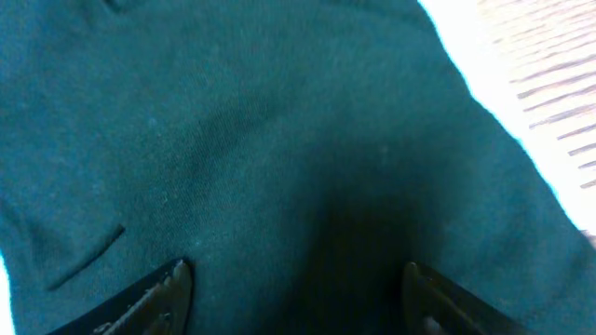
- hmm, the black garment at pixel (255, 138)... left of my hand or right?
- Left.
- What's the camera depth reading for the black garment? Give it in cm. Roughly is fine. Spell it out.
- Eleven centimetres.
